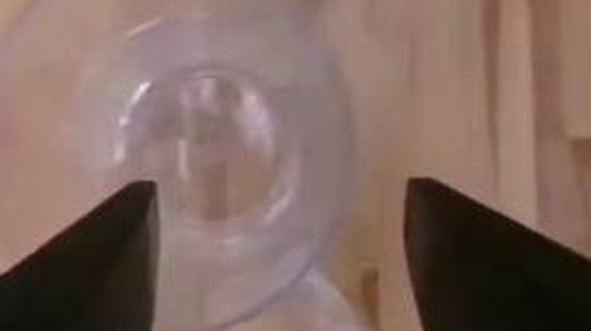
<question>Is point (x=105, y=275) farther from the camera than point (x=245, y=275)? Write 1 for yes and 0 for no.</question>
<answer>0</answer>
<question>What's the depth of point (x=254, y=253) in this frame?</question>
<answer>approx. 21.9 cm</answer>
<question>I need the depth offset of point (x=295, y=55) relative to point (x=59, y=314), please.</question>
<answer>approx. 15.7 cm</answer>
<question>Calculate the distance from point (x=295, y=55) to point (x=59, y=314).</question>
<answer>approx. 16.5 cm</answer>
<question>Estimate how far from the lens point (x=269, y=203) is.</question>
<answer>approx. 21.9 cm</answer>
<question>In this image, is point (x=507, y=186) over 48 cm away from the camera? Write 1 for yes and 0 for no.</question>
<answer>0</answer>
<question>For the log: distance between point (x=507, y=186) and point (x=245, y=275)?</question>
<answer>approx. 8.2 cm</answer>
